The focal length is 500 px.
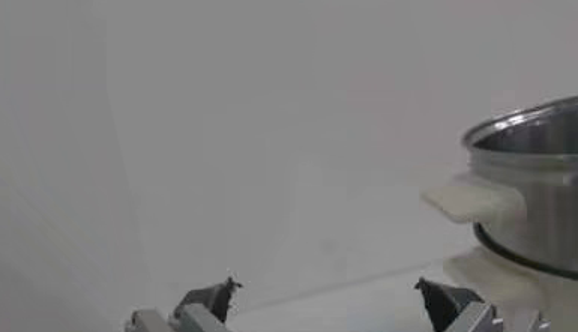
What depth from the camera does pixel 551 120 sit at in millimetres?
447

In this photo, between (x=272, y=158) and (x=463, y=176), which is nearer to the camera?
(x=463, y=176)

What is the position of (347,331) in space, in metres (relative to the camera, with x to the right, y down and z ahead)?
(0.071, 0.201, 0.594)

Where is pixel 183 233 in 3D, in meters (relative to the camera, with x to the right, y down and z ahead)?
(-0.146, 0.094, 0.689)

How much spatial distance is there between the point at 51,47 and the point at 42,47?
0.011m

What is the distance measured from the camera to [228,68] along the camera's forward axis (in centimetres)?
64.9

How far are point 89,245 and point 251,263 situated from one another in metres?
0.224

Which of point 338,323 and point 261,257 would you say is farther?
point 261,257

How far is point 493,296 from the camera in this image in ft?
1.005

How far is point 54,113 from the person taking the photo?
2.105 feet

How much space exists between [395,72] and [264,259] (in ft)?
1.040

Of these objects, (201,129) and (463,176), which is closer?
(463,176)

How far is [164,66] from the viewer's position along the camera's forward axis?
0.641m

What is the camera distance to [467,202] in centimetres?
31.3

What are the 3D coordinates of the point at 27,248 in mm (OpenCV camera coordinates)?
(-355, 113, 675)

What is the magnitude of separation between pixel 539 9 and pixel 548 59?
6.9 centimetres

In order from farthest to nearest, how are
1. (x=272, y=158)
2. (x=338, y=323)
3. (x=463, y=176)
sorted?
(x=272, y=158) > (x=338, y=323) > (x=463, y=176)

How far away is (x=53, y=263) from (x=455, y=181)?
56.8cm

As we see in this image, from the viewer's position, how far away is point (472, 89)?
0.680 meters

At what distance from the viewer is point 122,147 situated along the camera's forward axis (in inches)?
25.91

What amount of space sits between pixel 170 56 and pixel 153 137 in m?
0.108

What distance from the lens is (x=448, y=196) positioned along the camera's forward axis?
1.092 feet

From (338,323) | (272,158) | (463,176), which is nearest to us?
(463,176)
